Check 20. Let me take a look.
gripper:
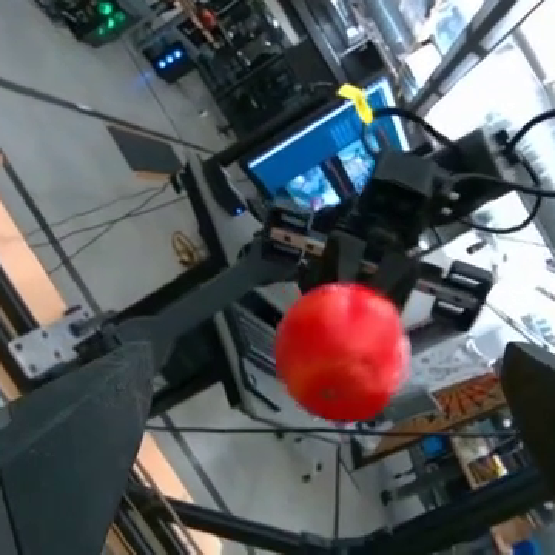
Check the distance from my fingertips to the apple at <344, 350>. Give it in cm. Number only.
16.1
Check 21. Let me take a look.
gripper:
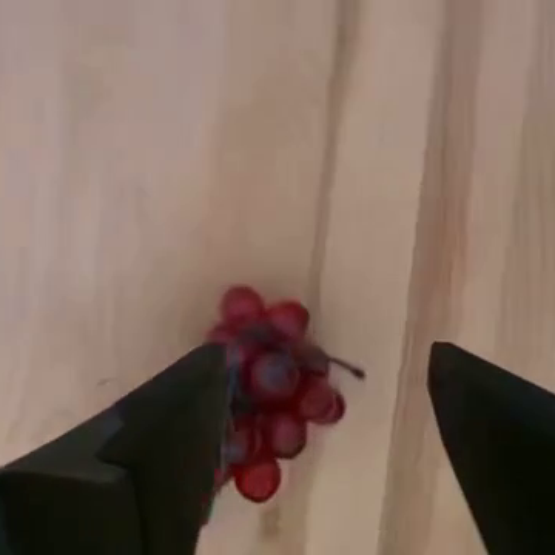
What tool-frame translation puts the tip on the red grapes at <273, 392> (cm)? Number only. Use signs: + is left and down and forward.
(1.3, 4.6, 6.3)
